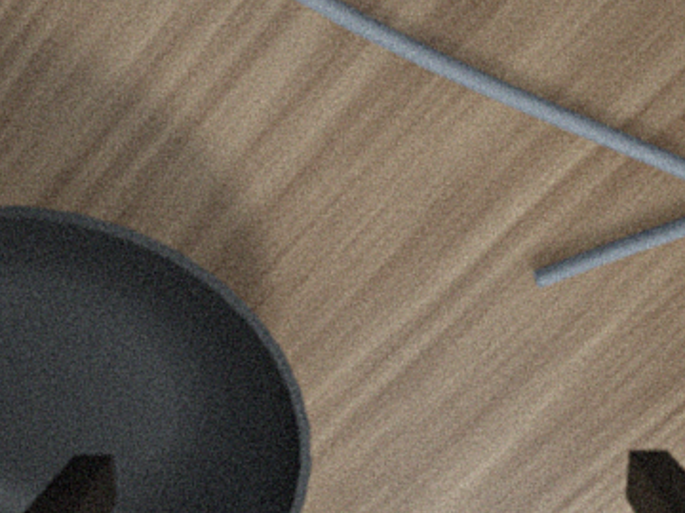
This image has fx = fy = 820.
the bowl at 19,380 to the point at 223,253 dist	7.2 cm
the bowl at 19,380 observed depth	24.6 cm
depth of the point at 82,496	15.5 cm
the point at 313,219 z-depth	23.6 cm
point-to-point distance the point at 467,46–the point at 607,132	4.6 cm
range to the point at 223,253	23.9 cm
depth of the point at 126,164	22.8 cm
